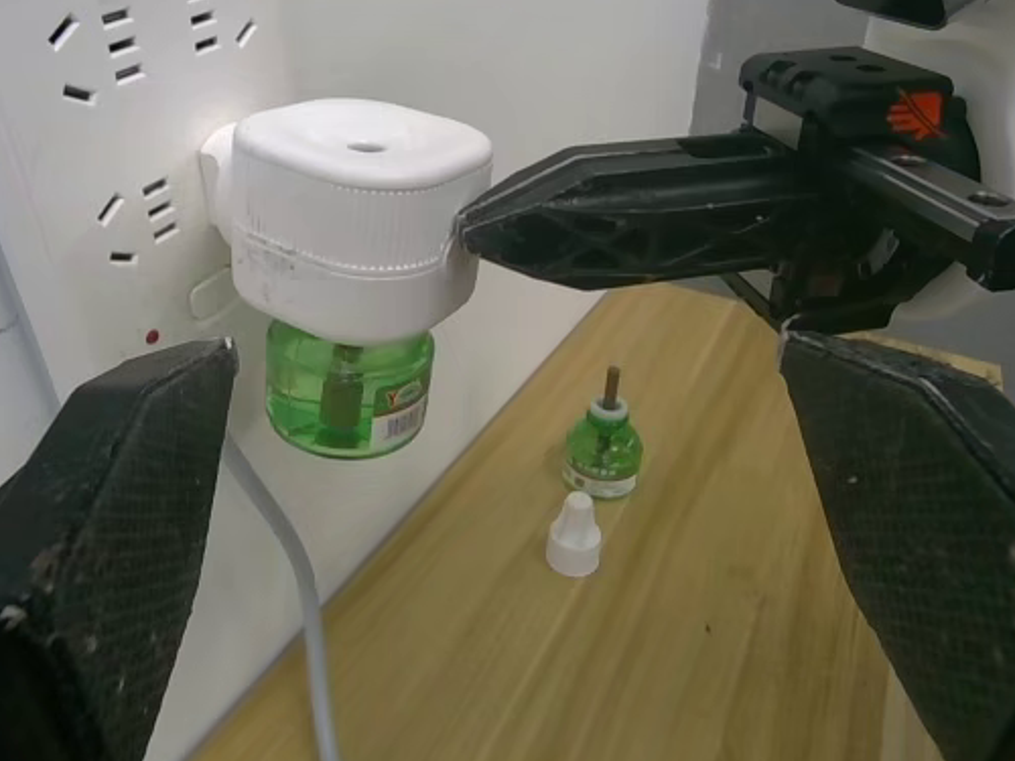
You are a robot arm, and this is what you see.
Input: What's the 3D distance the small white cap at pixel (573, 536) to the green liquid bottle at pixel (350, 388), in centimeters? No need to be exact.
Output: About 24 centimeters.
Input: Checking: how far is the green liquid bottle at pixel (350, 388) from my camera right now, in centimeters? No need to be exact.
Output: About 19 centimeters.
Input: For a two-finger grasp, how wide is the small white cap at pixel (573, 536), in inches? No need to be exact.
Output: About 1 inch.
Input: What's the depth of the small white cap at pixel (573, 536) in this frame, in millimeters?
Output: About 398 millimeters.
